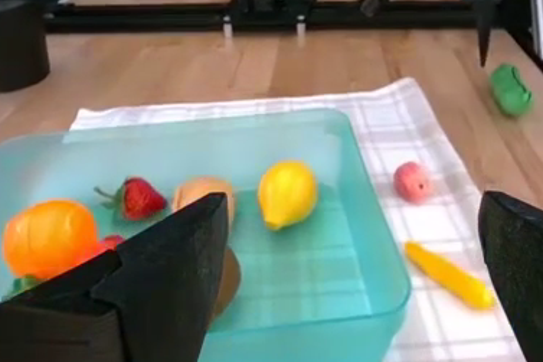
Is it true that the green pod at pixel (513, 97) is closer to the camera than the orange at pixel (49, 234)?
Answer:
no
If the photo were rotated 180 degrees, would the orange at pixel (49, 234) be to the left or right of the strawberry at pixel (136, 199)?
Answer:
right
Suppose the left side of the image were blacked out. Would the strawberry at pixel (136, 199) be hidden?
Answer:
yes
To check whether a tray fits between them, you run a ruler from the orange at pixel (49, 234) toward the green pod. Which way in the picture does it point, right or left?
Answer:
right
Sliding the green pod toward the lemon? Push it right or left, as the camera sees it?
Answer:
left
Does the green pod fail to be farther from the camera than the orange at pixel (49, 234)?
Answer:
no
